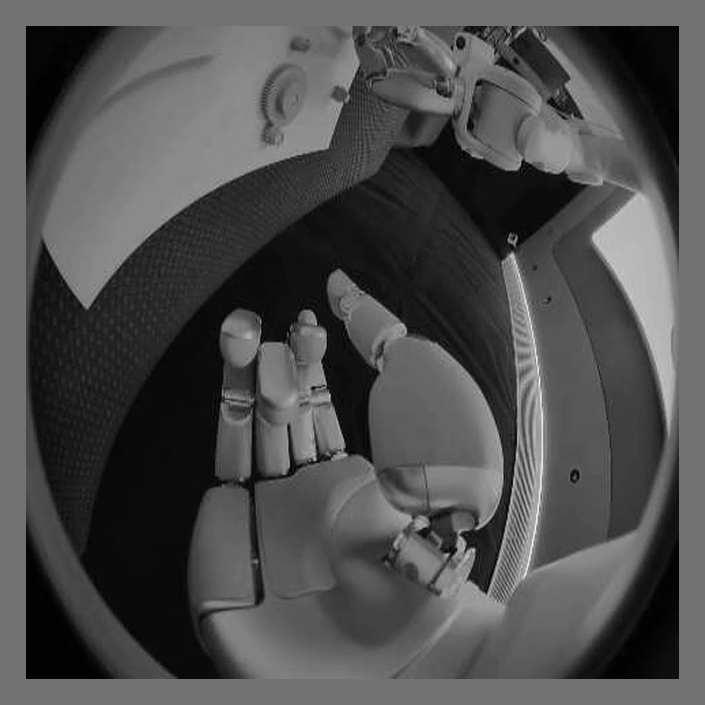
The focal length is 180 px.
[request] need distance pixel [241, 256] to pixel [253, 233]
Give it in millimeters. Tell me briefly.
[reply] About 39 mm.
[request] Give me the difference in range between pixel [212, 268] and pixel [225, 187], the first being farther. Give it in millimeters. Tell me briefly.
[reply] 65 mm, approximately.
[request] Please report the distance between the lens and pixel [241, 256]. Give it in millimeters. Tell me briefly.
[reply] 273 mm, roughly.
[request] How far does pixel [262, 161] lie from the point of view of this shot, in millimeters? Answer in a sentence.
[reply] I'd say 171 mm.
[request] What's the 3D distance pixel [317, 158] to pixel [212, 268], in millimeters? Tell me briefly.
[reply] Roughly 246 mm in a straight line.
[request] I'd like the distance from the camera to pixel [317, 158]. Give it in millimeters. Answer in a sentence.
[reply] Pixel [317, 158] sits about 269 mm away.
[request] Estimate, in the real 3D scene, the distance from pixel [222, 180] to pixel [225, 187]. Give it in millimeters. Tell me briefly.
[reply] Estimated: 10 mm.
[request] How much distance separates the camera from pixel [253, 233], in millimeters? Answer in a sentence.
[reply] The camera is 265 mm from pixel [253, 233].
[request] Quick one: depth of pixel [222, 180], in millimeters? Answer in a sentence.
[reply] That's 141 mm.
